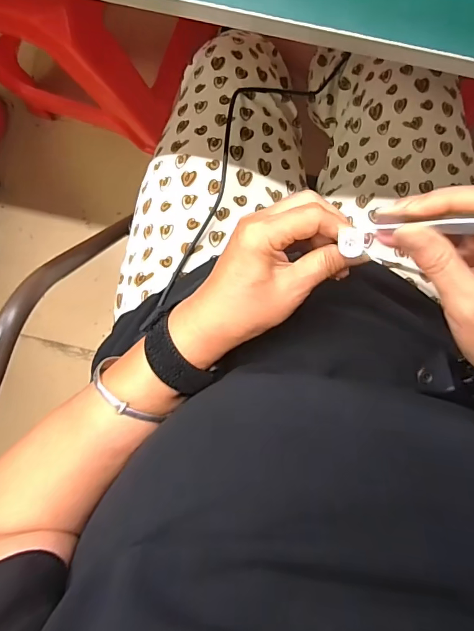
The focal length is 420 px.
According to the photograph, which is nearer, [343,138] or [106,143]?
[343,138]

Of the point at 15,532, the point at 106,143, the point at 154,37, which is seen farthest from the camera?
the point at 106,143

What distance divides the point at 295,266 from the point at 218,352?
76mm

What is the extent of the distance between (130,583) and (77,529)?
11.0 cm

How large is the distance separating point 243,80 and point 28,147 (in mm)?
707

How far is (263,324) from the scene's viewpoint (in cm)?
27.9

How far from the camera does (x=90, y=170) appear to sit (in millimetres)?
956

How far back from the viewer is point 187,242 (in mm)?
440

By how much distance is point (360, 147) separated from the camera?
45.7cm

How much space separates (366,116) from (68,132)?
2.437 feet

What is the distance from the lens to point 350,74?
491 mm

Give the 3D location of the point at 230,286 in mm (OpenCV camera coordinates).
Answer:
(-2, -24, 268)

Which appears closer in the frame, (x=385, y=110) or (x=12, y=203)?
(x=385, y=110)

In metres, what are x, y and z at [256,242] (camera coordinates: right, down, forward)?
(0.014, -0.050, 0.258)

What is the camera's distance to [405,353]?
1.059 ft

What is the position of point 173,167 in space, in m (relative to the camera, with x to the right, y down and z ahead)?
(-0.069, -0.172, 0.447)

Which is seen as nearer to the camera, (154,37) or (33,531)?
(33,531)

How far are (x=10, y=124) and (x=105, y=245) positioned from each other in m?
0.653

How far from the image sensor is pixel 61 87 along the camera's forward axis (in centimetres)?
96.3

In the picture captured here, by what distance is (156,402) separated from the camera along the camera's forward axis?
29.8 centimetres

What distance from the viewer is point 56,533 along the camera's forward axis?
1.003ft

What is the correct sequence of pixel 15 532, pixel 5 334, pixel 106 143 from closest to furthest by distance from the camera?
pixel 15 532 < pixel 5 334 < pixel 106 143

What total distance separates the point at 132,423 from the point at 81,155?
0.834 m
